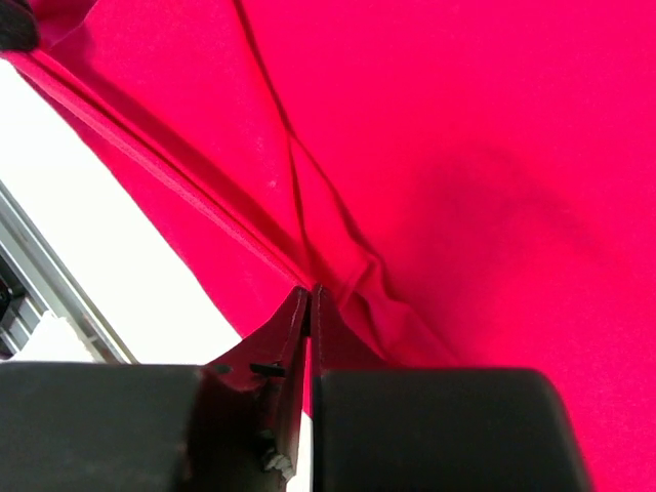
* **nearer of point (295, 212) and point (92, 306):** Point (295, 212).
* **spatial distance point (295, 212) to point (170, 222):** 0.088m.
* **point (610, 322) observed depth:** 0.147m.
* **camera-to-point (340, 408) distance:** 0.031m.
